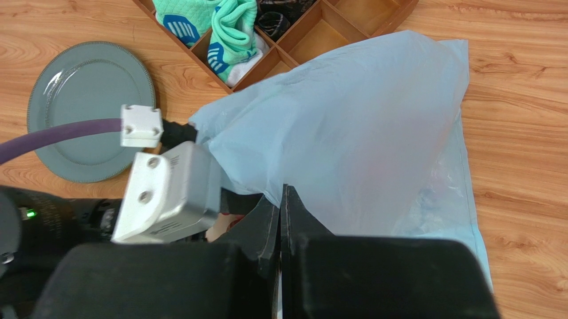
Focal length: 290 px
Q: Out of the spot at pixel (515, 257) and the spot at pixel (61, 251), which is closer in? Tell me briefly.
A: The spot at pixel (61, 251), it seems.
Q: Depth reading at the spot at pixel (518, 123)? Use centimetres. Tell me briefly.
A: Roughly 36.3 cm from the viewpoint.
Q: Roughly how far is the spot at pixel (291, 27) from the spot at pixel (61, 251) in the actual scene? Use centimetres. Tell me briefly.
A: ~33.3 cm
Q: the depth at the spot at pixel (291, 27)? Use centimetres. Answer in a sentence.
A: I'd say 36.7 cm.
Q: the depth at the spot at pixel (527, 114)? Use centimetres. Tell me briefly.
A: Approximately 36.2 cm.
